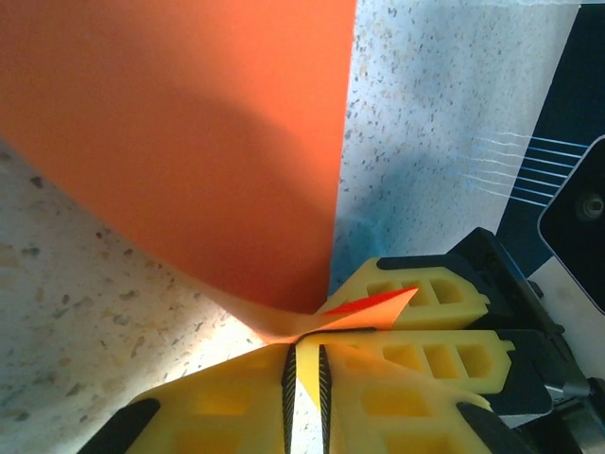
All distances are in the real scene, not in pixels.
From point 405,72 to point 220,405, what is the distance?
136 mm

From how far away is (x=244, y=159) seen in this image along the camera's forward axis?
90 mm

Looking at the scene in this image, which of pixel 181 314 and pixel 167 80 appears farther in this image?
pixel 181 314

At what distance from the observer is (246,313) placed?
108 mm

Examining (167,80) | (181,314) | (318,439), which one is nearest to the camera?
(167,80)

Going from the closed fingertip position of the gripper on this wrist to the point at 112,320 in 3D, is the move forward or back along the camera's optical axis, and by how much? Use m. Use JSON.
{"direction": "back", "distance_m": 0.018}

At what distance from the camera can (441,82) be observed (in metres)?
0.18

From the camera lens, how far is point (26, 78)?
52 mm

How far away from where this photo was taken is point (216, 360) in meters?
0.11

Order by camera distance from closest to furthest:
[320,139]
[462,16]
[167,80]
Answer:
[167,80] → [320,139] → [462,16]

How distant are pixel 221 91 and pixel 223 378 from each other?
0.194ft

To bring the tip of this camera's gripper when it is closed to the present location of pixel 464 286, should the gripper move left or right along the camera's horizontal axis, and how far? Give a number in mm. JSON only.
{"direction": "right", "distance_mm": 55}

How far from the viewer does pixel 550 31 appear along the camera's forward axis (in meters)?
0.41

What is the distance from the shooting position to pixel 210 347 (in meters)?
0.10

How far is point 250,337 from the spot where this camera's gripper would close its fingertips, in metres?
0.03

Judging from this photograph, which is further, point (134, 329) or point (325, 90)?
point (325, 90)

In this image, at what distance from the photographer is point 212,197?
8.6 centimetres

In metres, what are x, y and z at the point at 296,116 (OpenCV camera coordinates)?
(-0.002, -0.030, 0.101)

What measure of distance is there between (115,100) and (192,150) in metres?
0.02

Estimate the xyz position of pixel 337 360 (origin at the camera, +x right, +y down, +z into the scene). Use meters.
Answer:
(0.007, 0.029, 0.079)

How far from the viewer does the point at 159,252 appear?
0.260 ft

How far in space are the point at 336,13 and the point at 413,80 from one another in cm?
6.7

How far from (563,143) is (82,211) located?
29.35 inches

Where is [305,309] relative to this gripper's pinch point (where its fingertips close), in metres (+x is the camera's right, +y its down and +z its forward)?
(0.000, -0.003, 0.044)

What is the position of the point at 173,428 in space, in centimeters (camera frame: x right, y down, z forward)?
(-2.1, 3.2, 5.8)

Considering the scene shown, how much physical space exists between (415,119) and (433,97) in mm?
21

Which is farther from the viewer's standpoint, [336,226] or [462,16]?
[462,16]
